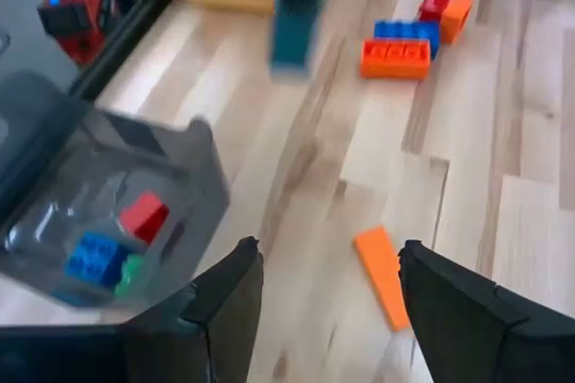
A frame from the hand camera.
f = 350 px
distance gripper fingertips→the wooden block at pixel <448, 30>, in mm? 335 millimeters from the fingertips.
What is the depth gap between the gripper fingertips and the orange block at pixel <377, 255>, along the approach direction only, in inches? 5 inches from the fingertips.
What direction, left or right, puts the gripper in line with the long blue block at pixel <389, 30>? Looks like right.
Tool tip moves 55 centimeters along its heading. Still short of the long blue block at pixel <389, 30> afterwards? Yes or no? No.
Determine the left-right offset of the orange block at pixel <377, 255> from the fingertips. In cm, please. Probably 5 centimeters to the right.
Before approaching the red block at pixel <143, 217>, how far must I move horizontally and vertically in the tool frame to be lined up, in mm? It's 129 millimeters to the left and 48 millimeters down in the gripper's frame.
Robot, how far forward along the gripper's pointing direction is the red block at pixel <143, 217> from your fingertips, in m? Close to 0.14 meters.
